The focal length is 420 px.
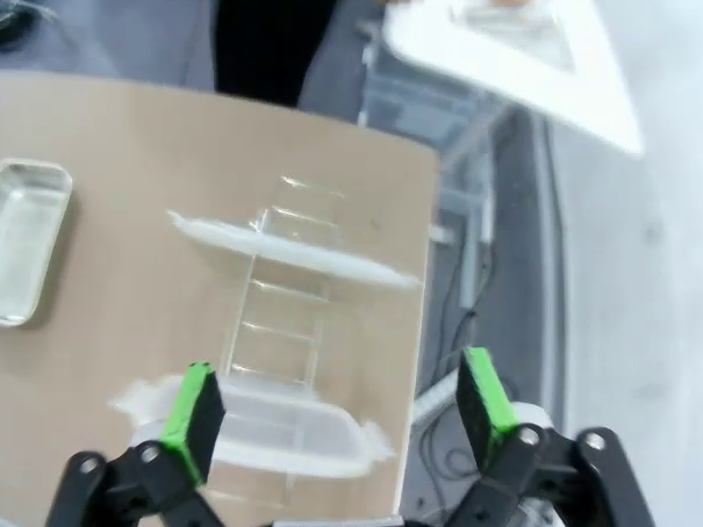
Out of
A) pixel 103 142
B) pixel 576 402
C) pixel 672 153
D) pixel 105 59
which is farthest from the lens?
pixel 105 59

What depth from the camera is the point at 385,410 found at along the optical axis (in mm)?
461

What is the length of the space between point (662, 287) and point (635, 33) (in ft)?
3.499

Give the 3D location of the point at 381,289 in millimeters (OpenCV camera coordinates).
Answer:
(37, 32, 511)

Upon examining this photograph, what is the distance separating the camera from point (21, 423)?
0.340 m

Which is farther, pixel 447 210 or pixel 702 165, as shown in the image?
pixel 447 210

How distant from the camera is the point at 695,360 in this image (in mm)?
967

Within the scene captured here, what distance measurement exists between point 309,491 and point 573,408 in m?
1.398

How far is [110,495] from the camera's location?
7.8 centimetres

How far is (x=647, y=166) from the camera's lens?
1270mm

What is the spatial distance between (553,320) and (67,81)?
1.868 metres

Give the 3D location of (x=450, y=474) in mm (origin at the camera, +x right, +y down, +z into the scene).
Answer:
(358, 763, 1373)

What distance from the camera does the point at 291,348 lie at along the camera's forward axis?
17.95 inches

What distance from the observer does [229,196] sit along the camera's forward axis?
0.492m

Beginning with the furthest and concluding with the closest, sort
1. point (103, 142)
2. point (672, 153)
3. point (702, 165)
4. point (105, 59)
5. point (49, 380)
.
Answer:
point (105, 59) → point (672, 153) → point (702, 165) → point (103, 142) → point (49, 380)

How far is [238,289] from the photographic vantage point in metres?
0.460

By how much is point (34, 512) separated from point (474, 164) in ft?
6.628

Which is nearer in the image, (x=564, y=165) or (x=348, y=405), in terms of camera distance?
(x=348, y=405)

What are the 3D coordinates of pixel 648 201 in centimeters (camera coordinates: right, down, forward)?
(107.7, -23.1, 125.7)

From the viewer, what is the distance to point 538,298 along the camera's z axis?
1795mm

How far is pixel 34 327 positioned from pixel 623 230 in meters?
1.718

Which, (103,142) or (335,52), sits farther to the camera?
(335,52)

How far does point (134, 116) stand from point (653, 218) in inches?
61.09
